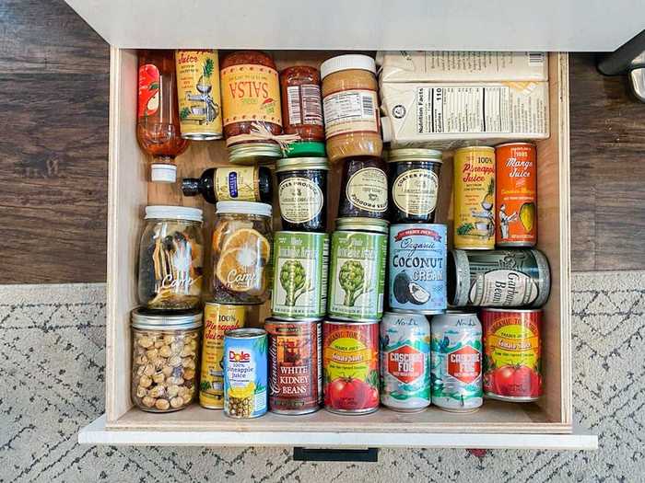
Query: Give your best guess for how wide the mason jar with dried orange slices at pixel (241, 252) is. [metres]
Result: 0.073
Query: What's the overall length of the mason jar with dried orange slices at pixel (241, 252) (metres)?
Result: 0.128
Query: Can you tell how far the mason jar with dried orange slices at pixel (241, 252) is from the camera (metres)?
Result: 1.016
